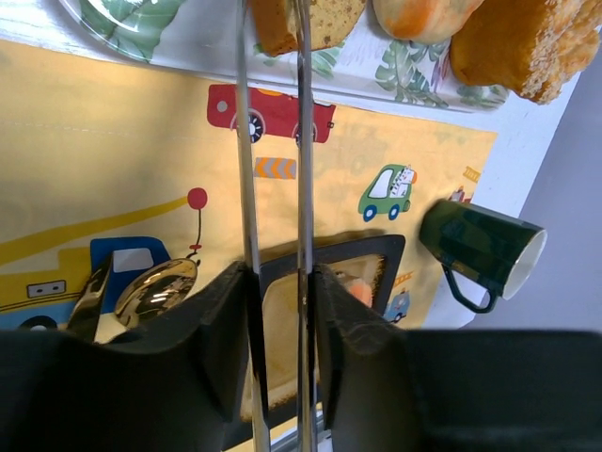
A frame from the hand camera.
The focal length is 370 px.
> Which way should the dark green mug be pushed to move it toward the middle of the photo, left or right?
left
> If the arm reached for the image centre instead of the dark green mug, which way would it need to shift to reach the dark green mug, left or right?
right
